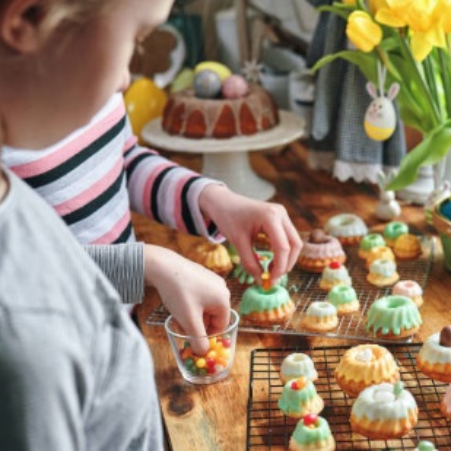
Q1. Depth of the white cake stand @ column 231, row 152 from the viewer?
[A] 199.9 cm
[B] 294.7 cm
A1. A

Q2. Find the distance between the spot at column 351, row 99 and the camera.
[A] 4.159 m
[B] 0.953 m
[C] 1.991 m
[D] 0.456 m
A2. C

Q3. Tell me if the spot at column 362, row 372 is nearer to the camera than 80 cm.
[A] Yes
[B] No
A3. B

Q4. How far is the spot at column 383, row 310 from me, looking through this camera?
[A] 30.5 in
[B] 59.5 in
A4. B

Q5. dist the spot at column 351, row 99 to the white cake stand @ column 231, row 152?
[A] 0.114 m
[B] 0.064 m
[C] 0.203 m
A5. C

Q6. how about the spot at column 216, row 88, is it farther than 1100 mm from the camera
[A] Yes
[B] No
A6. A

